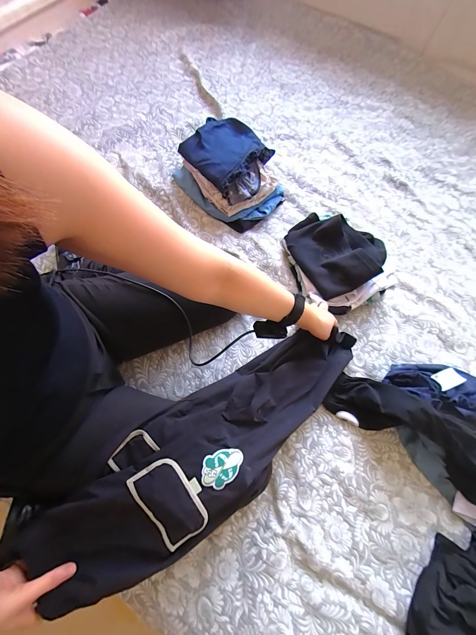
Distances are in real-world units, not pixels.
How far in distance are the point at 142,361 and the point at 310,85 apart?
3.535 ft

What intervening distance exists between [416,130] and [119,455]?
1213 mm

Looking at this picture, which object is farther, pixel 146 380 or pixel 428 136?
pixel 428 136

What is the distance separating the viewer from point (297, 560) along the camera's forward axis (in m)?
0.46

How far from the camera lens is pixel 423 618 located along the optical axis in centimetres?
40.6

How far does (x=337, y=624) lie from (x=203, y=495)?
13.30 inches

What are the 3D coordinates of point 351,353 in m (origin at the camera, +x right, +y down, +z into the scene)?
(0.259, 0.082, 0.573)

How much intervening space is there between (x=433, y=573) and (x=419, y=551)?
0.107ft

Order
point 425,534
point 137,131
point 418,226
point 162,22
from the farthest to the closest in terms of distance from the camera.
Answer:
point 162,22, point 137,131, point 418,226, point 425,534

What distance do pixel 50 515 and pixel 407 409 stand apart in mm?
614

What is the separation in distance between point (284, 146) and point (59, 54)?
834mm

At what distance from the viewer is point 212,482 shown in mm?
377

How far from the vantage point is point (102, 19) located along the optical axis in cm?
92.8

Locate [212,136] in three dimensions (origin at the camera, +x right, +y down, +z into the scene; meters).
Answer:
(-0.066, -0.467, 0.648)

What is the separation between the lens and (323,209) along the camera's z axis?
728mm

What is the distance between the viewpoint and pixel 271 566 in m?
0.45

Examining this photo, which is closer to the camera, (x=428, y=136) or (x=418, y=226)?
(x=418, y=226)

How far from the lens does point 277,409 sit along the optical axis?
0.47 metres

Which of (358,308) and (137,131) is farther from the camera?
(137,131)

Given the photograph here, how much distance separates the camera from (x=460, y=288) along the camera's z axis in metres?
0.65

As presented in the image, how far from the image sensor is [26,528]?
1.251 feet

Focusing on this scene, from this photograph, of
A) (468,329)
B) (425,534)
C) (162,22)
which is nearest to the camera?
(425,534)

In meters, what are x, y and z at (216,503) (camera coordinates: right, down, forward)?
(-0.033, 0.280, 0.378)
